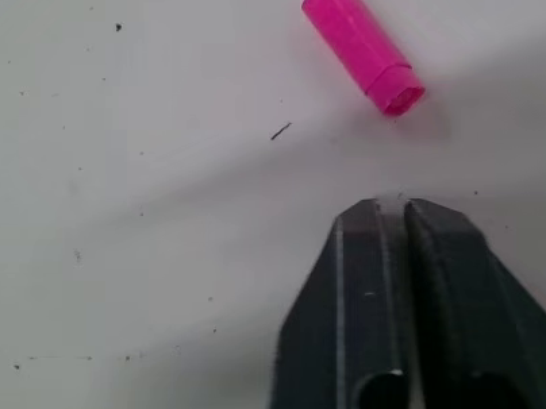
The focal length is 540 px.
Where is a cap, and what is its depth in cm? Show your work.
Location: (362, 47)
Opposite edges: (341, 62), (384, 29)
Apparent span = √((384 - 341)² + (62 - 29)²) = 54 px
Physical span ≈ 1.1 cm
Depth = focal length × physical span / apparent span = 540 × 1.1 / 54 = 11.0 cm
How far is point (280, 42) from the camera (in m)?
0.117
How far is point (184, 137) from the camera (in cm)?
11.4
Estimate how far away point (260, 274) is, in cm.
10.3
